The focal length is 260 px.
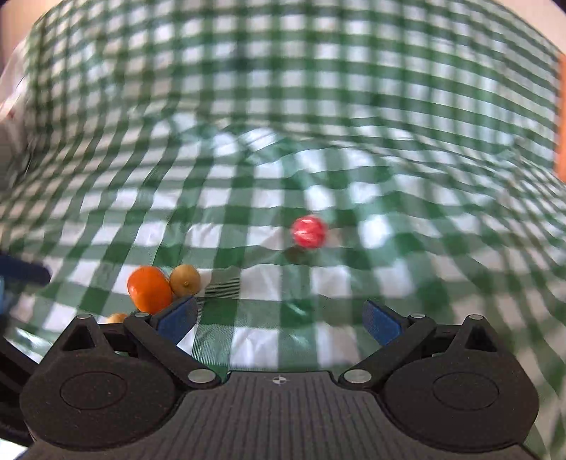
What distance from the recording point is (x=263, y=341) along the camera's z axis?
6.81 inches

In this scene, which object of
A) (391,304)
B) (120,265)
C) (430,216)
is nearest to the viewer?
(391,304)

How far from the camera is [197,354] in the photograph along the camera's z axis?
16.3 cm

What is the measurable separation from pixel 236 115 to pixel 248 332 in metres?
0.348

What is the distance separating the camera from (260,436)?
3.9 cm

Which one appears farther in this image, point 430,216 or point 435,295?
point 430,216

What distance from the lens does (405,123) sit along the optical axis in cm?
41.6

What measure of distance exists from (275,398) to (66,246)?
302 millimetres

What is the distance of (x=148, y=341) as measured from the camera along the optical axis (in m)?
0.069

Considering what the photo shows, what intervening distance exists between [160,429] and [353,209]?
10.47 inches

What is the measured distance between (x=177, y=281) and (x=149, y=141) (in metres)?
0.309

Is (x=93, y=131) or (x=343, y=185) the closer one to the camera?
(x=343, y=185)

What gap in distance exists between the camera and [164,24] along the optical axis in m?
0.338

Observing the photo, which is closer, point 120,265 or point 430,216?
point 120,265

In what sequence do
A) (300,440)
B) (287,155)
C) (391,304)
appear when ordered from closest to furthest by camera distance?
(300,440) < (391,304) < (287,155)

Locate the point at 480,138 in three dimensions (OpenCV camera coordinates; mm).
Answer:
(420, -208, 411)

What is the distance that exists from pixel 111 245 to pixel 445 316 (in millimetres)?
308

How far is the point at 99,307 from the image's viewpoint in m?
0.181

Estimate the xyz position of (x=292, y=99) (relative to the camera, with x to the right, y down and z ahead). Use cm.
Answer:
(2.0, -23.8, 41.4)

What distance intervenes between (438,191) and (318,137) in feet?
0.603

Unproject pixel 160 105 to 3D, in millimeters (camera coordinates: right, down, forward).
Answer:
(-207, -226, 380)

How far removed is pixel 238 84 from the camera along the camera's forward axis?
0.407m

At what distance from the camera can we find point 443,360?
0.056 meters
